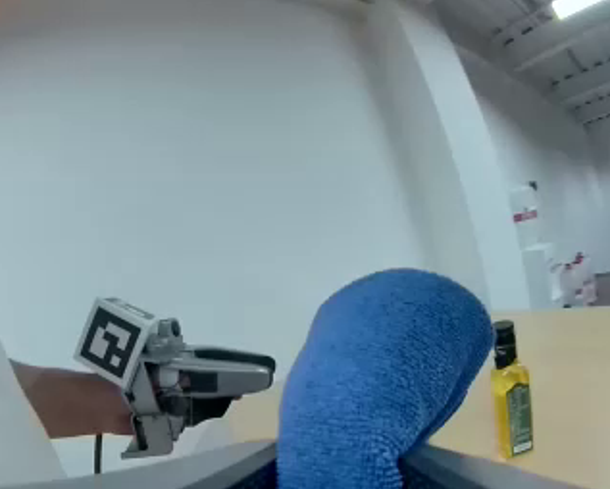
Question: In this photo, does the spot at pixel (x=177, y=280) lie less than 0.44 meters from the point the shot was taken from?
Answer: No.

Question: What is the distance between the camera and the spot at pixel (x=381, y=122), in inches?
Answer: 61.2 inches.

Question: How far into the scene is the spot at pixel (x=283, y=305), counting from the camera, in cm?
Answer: 113.6 centimeters.

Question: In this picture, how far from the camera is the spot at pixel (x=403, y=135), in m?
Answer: 1.574 meters.

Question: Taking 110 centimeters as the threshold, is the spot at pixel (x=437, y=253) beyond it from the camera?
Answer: Yes.

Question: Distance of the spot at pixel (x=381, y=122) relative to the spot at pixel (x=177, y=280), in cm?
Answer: 129.9 centimeters.

